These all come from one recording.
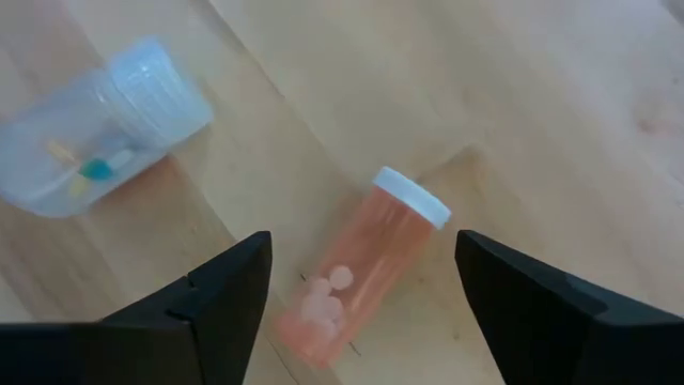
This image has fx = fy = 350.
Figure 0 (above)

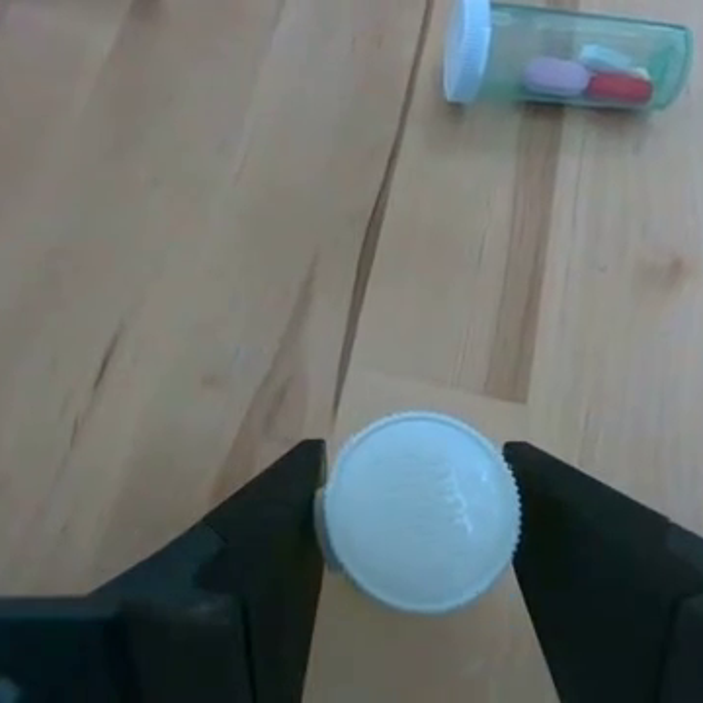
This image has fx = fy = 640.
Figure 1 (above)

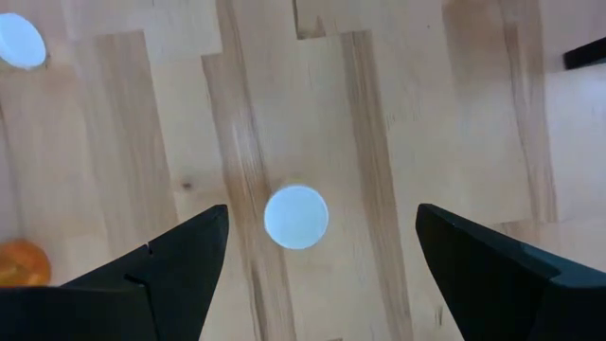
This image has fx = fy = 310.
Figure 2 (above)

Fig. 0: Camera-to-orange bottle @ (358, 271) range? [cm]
roughly 11.2 cm
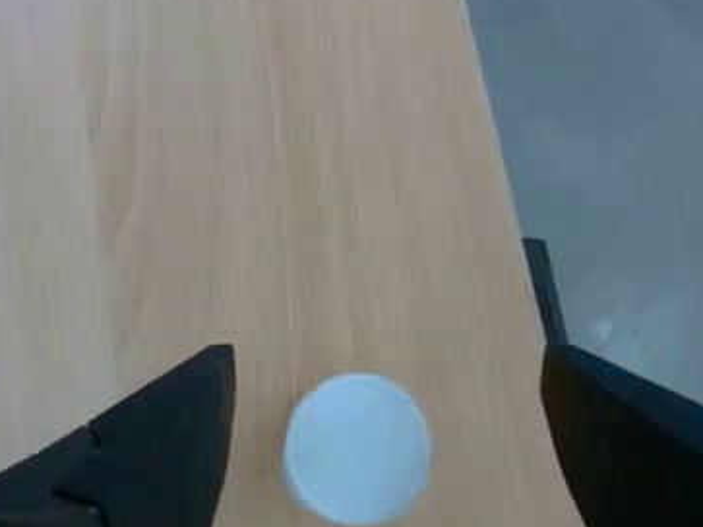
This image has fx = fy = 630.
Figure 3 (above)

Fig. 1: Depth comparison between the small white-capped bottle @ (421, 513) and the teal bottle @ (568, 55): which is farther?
the teal bottle
